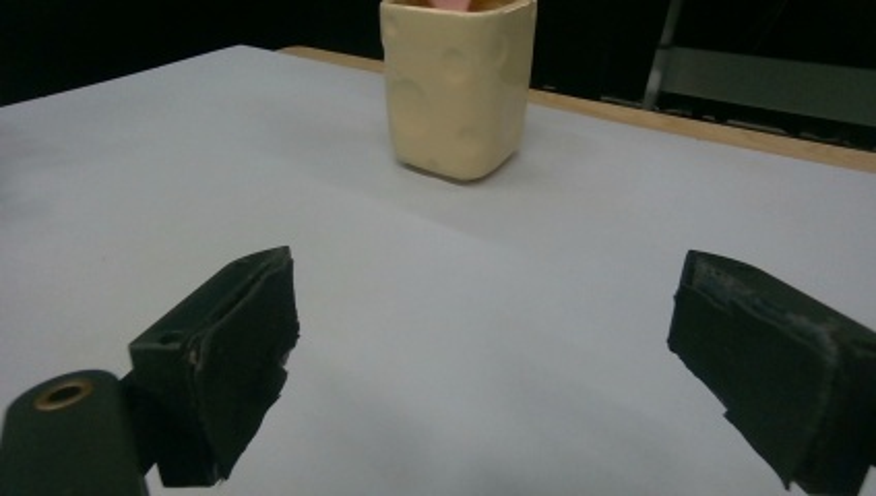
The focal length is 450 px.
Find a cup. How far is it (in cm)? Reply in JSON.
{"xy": [457, 54], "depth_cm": 26.1}
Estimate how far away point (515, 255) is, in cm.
25.6
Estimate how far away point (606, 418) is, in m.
0.175
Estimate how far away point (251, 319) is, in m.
0.073
